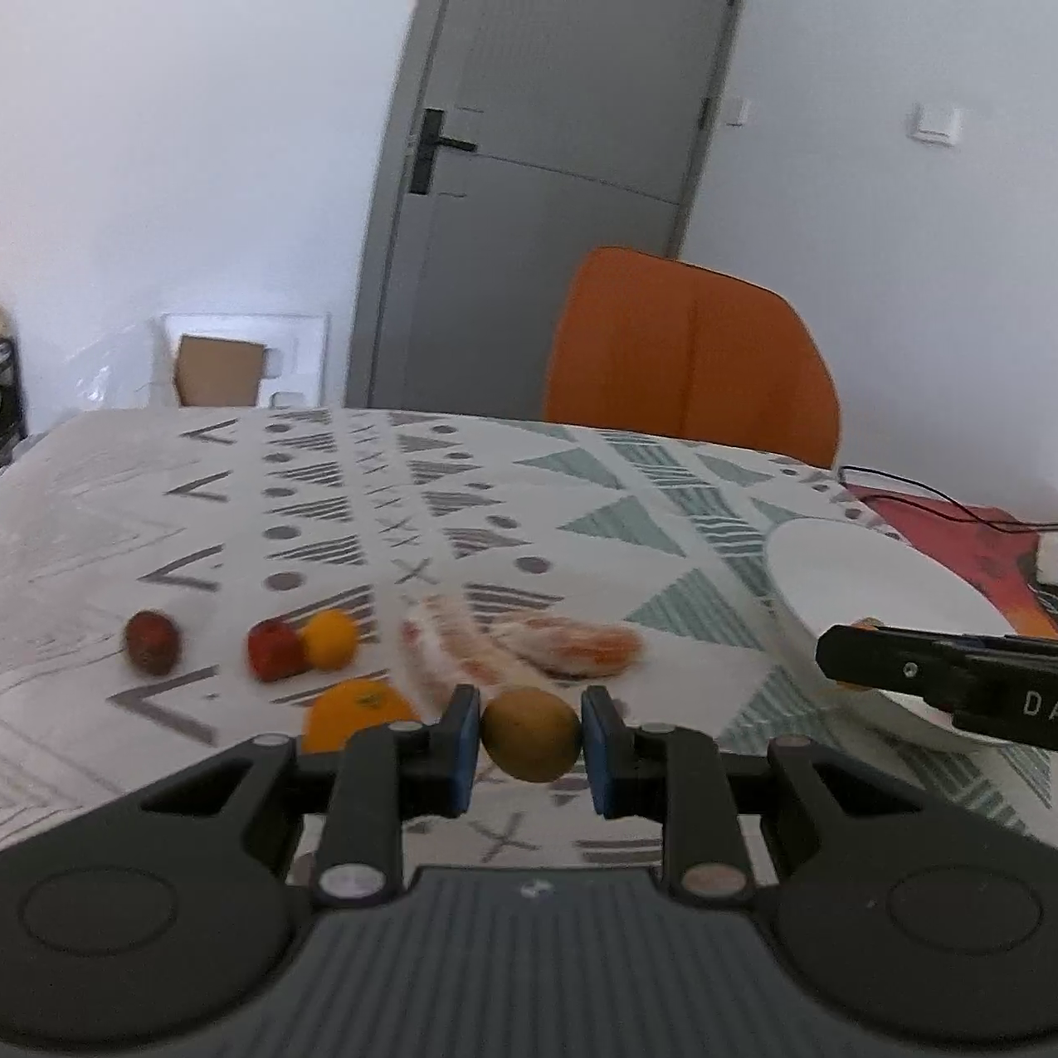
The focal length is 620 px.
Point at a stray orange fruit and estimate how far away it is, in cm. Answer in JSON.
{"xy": [330, 635], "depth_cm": 23.2}
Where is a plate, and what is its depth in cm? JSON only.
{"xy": [832, 571], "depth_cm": 36.8}
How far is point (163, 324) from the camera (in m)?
1.302
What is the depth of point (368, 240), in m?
1.379
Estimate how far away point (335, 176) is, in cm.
126.4
